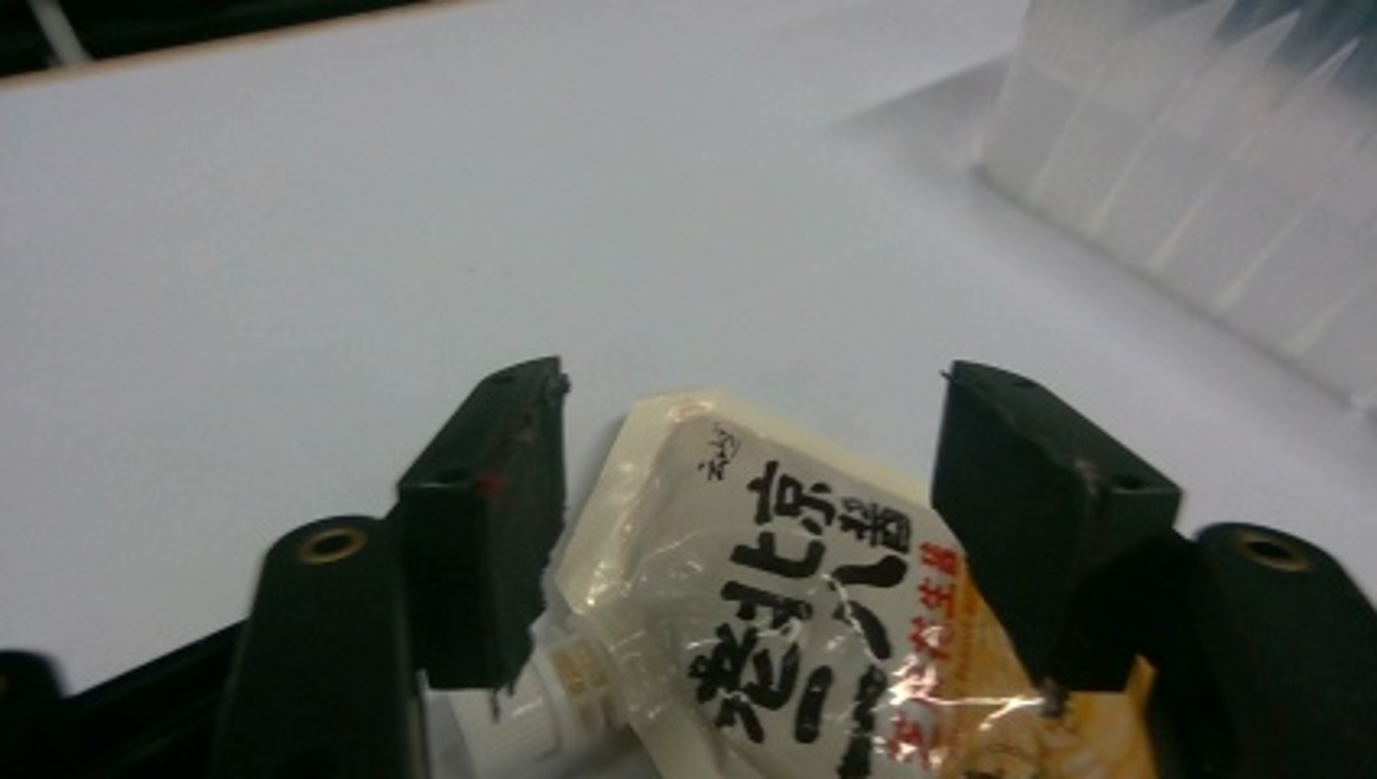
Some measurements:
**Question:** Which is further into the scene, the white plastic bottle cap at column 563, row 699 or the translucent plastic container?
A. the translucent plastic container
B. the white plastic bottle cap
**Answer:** A.

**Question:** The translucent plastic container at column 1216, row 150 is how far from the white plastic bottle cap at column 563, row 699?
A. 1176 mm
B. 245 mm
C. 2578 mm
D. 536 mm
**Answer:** B.

